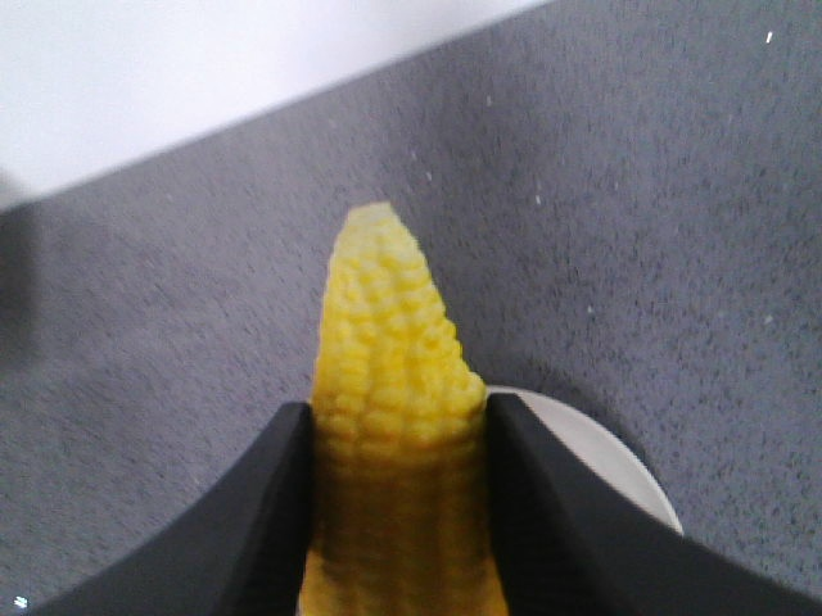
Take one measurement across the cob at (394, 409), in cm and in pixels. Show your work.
Actual size ≈ 2.9 cm
Edge pixels: (314, 409), (483, 409)
Size in pixels = 483 - 314 = 169 px
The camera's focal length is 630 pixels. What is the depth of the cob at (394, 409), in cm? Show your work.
Distance from the camera = focal length * actual size / size in pixels = 630 * 2.9 / 169 = 10.8 cm
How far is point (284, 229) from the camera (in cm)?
47.0
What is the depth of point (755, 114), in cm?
39.0
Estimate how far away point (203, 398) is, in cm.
44.8
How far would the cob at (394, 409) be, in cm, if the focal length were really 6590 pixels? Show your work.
Distance from the camera = focal length * actual size / size in pixels = 6590 * 2.9 / 169 = 113.1 cm
